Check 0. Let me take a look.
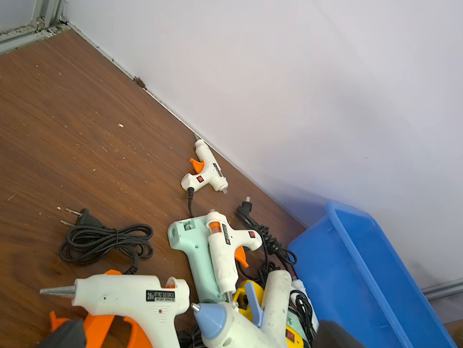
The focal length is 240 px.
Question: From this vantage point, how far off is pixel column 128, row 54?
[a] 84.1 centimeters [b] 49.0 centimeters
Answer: b

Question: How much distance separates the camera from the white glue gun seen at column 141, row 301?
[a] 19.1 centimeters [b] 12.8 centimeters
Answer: a

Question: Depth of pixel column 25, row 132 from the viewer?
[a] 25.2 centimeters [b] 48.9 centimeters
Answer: a

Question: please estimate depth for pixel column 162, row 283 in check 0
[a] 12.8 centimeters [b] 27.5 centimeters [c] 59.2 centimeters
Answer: b

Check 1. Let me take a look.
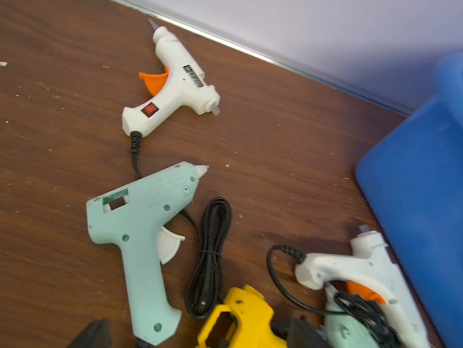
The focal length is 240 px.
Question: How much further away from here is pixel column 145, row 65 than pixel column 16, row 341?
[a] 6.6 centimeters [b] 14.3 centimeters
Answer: b

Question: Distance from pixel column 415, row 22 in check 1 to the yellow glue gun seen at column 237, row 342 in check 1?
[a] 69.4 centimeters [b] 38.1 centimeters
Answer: b

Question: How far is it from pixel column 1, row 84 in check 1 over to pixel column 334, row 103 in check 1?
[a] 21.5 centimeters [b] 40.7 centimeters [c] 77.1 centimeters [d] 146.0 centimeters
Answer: b

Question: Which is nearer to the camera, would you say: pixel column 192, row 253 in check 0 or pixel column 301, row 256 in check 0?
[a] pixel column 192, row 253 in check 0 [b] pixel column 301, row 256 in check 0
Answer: a

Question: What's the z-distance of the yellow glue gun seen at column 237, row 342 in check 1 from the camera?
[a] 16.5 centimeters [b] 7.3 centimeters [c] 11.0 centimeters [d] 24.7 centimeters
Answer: a

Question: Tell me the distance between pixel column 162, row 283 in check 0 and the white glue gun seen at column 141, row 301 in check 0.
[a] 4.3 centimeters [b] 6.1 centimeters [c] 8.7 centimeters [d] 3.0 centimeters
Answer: c

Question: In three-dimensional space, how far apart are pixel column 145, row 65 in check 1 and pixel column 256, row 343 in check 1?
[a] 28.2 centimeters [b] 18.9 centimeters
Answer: a

